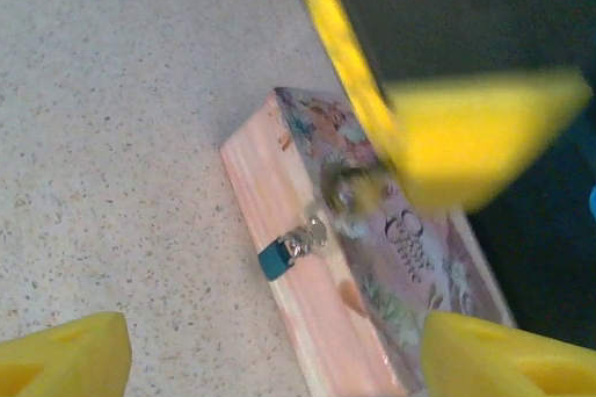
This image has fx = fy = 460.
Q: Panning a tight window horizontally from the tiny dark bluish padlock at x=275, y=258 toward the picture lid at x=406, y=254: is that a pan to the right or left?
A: right
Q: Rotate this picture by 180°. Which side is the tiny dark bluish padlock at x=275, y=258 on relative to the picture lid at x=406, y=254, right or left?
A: right
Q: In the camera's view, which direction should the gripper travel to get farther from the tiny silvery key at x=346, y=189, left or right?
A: left
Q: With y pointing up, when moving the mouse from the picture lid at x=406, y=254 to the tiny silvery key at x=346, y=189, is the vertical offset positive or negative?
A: positive
